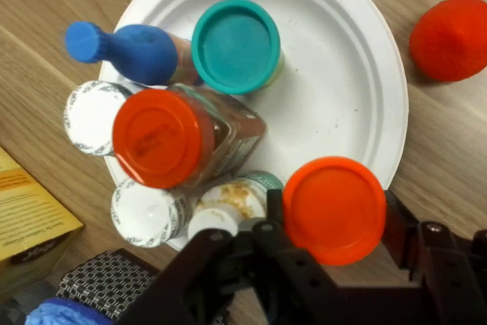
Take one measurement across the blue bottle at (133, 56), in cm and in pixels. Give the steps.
Real size ~ 2.9 cm
Edges: (131, 79), (137, 24)
Apparent size = sqrt((137 - 131)**2 + (79 - 24)**2) = 55 px
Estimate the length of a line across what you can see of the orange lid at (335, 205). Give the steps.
Real size ~ 5.1 cm
Edges: (335, 156), (335, 265)
Apparent size = 265 - 156 = 109 px
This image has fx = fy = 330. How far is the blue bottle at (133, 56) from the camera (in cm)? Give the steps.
Depth = focal length * real size / apparent size = 330 * 2.9 / 55 = 17.4 cm
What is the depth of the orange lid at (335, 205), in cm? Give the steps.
Depth = focal length * real size / apparent size = 330 * 5.1 / 109 = 15.4 cm
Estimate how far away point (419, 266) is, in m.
0.107
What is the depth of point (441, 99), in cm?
21.5
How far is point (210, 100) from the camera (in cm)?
17.0
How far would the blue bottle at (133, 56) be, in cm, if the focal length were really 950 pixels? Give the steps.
Depth = focal length * real size / apparent size = 950 * 2.9 / 55 = 50.1 cm
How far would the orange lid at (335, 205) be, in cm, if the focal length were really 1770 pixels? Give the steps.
Depth = focal length * real size / apparent size = 1770 * 5.1 / 109 = 82.8 cm
